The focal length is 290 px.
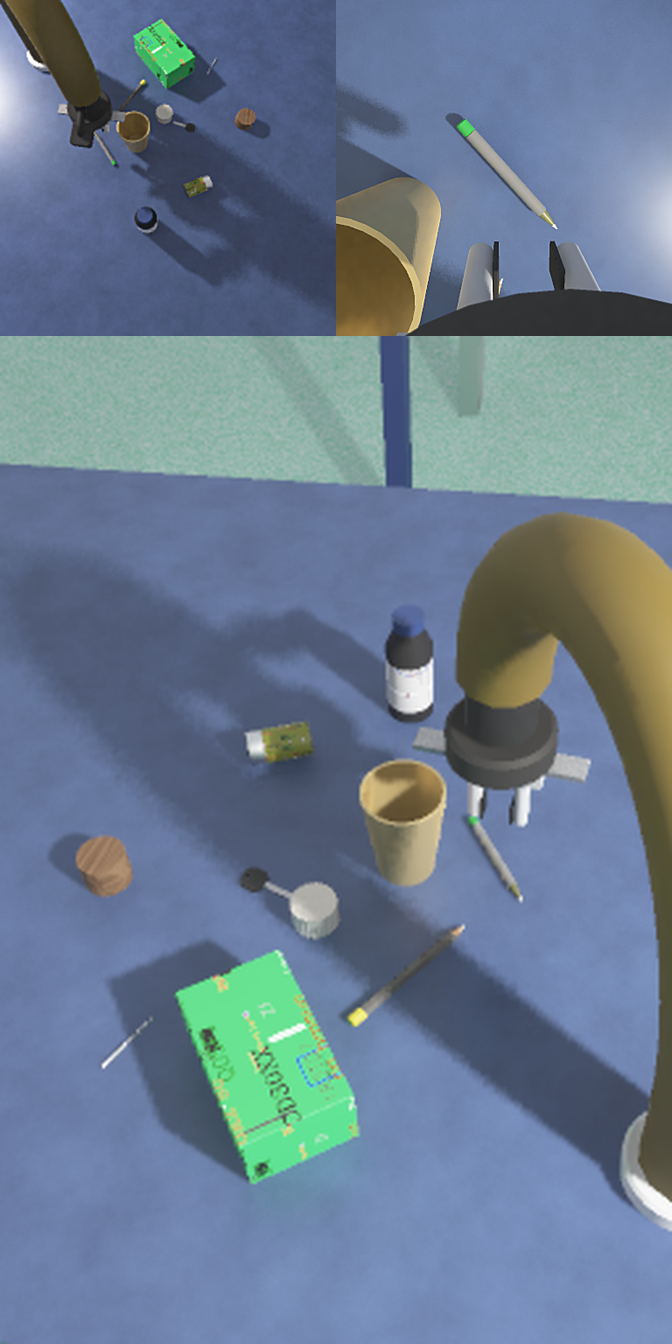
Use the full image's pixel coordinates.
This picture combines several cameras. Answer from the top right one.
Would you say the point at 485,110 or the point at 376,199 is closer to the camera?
the point at 376,199

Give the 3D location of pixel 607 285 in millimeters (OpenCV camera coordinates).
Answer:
(80, 91, 227)

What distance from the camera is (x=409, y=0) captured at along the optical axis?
0.18m

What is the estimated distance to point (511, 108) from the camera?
0.641 ft

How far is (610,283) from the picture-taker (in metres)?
0.23

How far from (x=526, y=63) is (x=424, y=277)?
140 millimetres

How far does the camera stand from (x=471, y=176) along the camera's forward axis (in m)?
0.20

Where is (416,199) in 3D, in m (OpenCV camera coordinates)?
(-0.050, 0.018, 0.168)

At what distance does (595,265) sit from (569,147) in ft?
0.31

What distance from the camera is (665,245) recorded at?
220mm

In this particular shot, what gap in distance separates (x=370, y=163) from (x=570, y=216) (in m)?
0.15

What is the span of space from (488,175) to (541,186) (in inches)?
1.53

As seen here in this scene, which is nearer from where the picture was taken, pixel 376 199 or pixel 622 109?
pixel 376 199

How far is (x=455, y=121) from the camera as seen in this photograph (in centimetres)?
19.7

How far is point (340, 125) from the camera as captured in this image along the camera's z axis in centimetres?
19.6

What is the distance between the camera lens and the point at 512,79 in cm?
19.1

